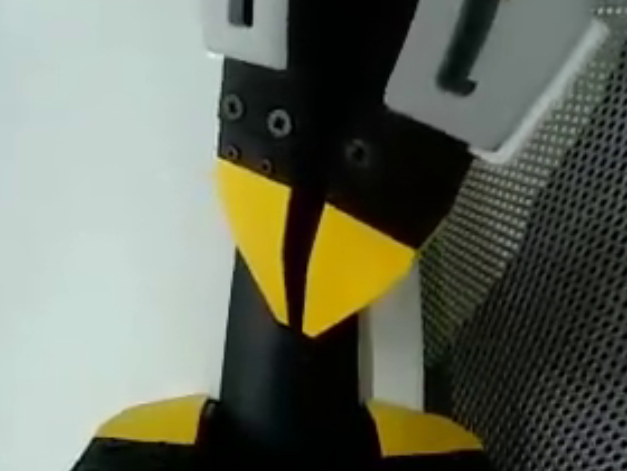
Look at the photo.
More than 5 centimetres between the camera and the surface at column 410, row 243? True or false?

True.

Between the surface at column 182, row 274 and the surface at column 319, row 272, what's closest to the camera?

The surface at column 319, row 272.

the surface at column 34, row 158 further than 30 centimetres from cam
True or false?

False.

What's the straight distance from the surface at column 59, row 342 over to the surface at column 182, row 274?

Around 5.4 centimetres.

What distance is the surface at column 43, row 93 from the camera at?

Around 21.5 centimetres.

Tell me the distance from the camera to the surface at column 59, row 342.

Around 15.1 centimetres.

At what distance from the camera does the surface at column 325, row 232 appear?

Around 11.1 centimetres.

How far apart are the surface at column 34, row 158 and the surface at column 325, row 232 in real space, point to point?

Around 16.0 centimetres.

